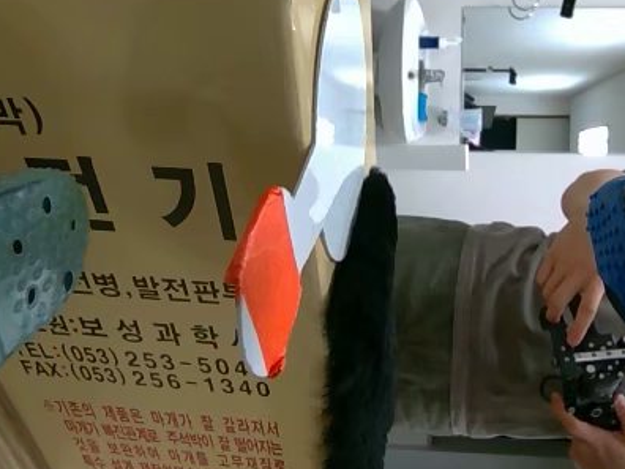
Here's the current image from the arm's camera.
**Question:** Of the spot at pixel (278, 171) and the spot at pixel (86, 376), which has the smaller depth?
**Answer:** The spot at pixel (278, 171) is nearer.

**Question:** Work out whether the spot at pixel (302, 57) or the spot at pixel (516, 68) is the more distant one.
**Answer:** I think the spot at pixel (516, 68).

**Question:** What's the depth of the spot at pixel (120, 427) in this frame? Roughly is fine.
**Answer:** Around 0.20m.

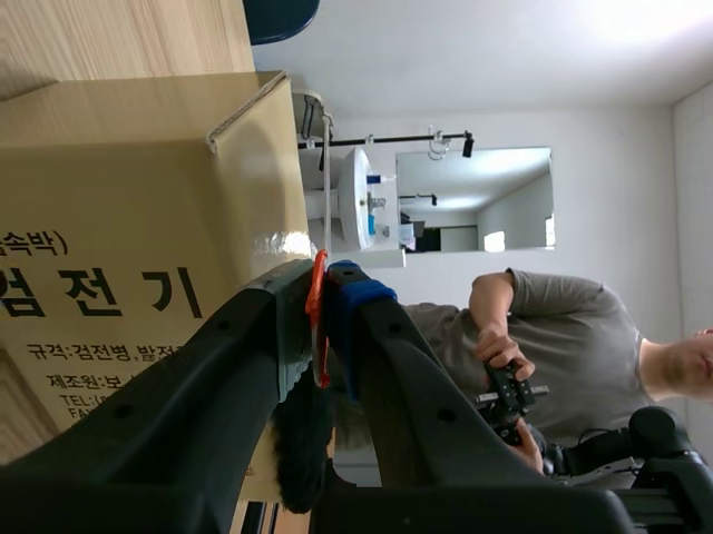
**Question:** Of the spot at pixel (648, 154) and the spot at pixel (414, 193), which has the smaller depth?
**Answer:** The spot at pixel (648, 154) is nearer.

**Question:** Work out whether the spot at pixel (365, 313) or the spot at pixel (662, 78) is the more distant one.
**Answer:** I think the spot at pixel (662, 78).

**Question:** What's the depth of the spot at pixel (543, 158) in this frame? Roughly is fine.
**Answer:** Around 2.36m.

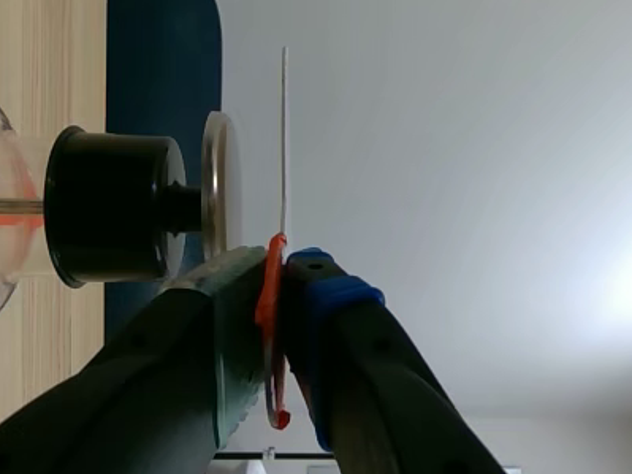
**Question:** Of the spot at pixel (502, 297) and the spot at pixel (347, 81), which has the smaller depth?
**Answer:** The spot at pixel (347, 81) is nearer.

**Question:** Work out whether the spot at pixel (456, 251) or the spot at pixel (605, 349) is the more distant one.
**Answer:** I think the spot at pixel (605, 349).

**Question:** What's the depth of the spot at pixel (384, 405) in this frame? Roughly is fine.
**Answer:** Around 0.08m.

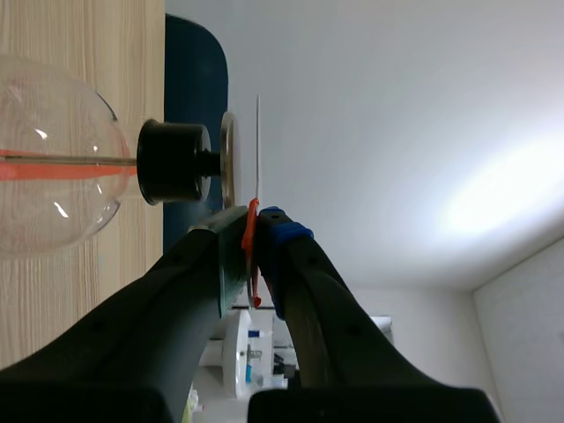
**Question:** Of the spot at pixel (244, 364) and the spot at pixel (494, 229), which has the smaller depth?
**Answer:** The spot at pixel (494, 229) is nearer.

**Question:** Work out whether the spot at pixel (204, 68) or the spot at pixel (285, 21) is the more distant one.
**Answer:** I think the spot at pixel (285, 21).

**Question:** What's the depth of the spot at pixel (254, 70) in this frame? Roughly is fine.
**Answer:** Around 1.01m.

